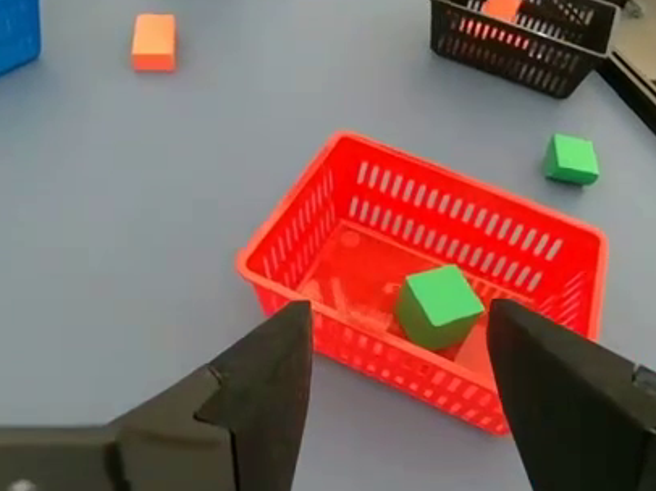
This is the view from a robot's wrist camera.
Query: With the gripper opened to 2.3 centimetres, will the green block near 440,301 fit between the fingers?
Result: No.
